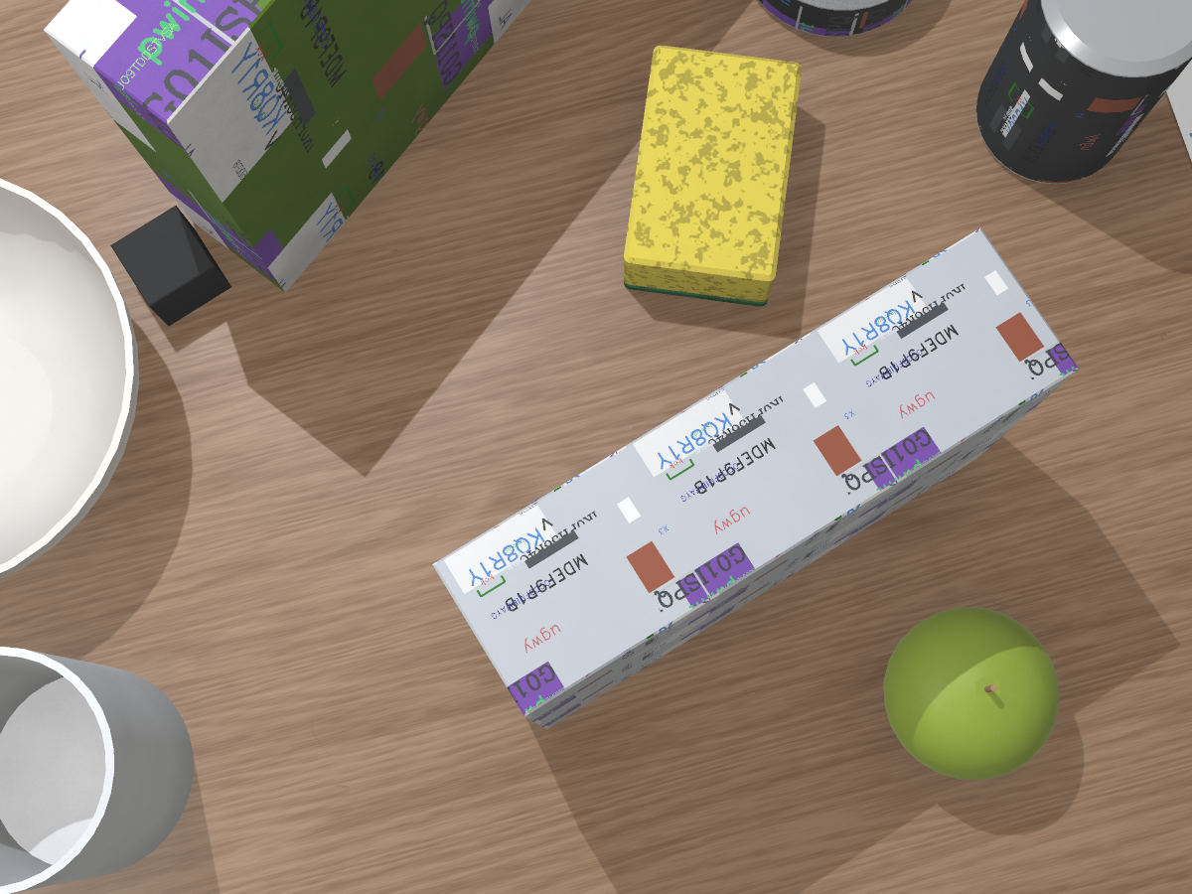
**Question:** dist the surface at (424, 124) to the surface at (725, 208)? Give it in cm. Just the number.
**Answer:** 14.5

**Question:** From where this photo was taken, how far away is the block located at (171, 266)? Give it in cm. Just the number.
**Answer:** 69.3

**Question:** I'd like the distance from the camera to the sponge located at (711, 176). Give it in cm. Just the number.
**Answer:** 68.8

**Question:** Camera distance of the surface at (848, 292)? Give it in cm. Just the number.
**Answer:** 71.9

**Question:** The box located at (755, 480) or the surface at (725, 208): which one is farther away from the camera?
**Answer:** surface at (725, 208)

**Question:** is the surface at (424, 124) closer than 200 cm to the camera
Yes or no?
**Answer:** yes

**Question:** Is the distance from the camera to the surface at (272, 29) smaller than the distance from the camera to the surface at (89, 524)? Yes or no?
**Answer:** yes

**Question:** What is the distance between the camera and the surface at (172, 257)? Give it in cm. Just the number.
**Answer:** 69.3

